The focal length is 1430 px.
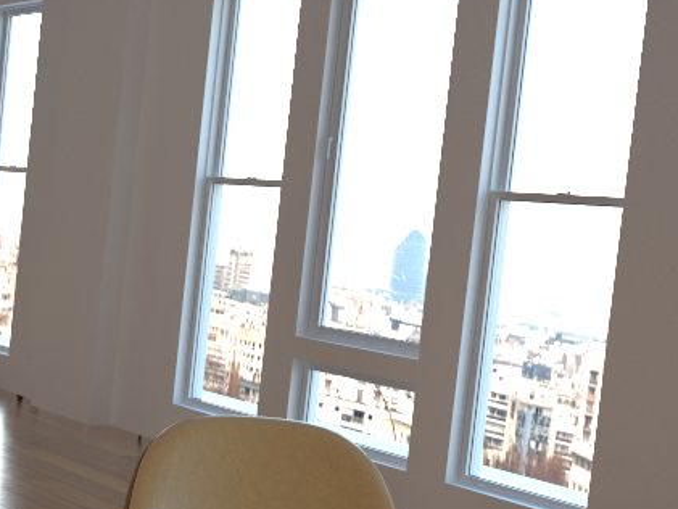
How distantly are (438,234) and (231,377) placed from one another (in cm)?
167

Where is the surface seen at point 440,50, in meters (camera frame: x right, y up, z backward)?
(0.41, 0.82, -5.82)

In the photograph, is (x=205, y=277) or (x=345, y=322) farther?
(x=205, y=277)

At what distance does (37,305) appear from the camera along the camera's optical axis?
837cm

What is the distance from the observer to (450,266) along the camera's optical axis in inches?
218

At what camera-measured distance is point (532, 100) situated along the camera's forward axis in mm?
5424

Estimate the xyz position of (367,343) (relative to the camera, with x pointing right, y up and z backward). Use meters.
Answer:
(0.12, -0.38, -6.00)

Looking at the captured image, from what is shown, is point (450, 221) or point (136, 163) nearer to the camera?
point (450, 221)

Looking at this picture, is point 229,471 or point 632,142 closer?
point 229,471

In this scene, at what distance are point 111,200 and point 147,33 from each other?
89 cm

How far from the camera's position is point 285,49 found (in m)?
6.77

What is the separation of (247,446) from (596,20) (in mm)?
3142

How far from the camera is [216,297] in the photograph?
23.0 ft

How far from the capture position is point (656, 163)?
4.76 m

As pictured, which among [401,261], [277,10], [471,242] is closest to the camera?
[471,242]

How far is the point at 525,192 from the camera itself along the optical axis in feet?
17.7

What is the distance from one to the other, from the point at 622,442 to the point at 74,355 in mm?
3764

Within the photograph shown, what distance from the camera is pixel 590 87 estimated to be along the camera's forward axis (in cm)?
519

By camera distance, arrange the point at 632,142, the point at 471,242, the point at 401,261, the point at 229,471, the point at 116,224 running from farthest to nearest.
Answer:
the point at 116,224, the point at 401,261, the point at 471,242, the point at 632,142, the point at 229,471

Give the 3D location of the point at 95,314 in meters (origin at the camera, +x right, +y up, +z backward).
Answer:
(-1.27, -0.32, -7.54)

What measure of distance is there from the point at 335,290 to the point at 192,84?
5.09 ft

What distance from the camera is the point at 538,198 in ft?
17.3

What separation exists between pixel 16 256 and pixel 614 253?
4845 millimetres
